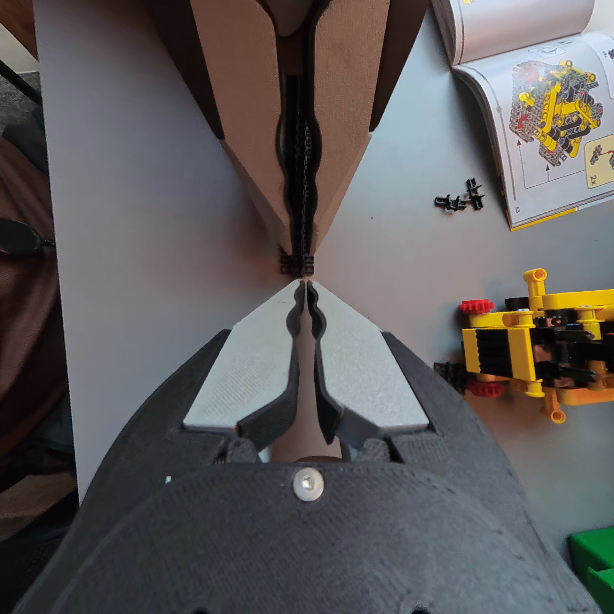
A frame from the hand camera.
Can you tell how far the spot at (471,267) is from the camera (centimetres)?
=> ~16.9 cm
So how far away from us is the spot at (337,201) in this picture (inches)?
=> ~5.0 in
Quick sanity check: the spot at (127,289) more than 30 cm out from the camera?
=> no
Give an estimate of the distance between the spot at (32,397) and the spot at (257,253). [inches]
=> ~10.1 in
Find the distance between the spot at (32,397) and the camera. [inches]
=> ~9.2 in
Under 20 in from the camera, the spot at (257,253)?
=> yes
